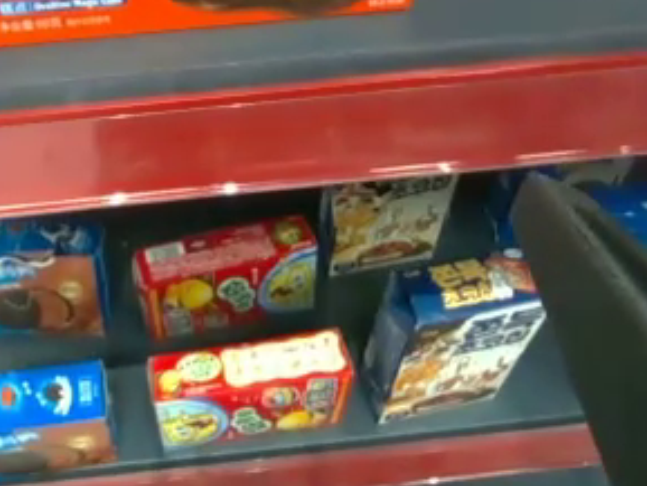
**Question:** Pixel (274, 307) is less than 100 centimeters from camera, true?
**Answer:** Yep.

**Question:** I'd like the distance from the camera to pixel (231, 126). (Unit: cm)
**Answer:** 30.0 centimeters.

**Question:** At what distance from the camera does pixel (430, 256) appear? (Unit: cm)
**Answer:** 74.2 centimeters.

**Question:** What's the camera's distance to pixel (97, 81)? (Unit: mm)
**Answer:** 283 millimeters.

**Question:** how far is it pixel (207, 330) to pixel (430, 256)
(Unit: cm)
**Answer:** 22.7 centimeters.

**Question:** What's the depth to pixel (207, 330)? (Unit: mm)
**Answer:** 704 millimeters.

